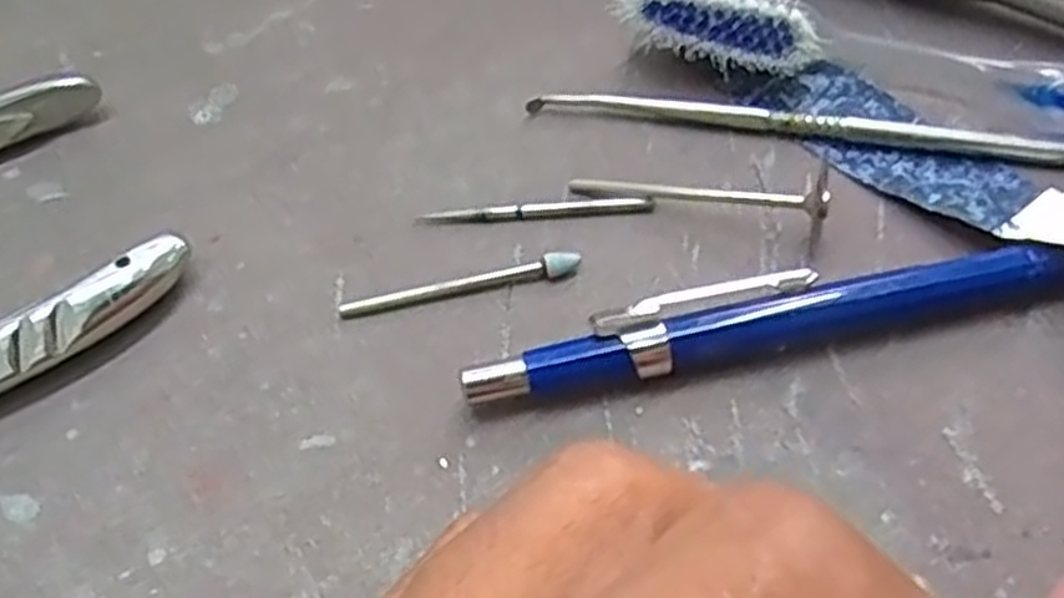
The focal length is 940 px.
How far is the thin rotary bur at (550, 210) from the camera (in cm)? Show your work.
Opposite edges: (418, 218), (654, 203)
Real size: about 4.3 cm
Apparent size = sqrt((654 - 418)^2 + (218 - 203)^2) = 236 px
Depth = focal length * real size / apparent size = 940 * 4.3 / 236 = 17.1 cm
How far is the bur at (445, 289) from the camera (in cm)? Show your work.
Opposite edges: (338, 306), (580, 260)
Real size: about 4.3 cm
Apparent size = sqrt((580 - 338)^2 + (306 - 260)^2) = 246 px
Depth = focal length * real size / apparent size = 940 * 4.3 / 246 = 16.4 cm
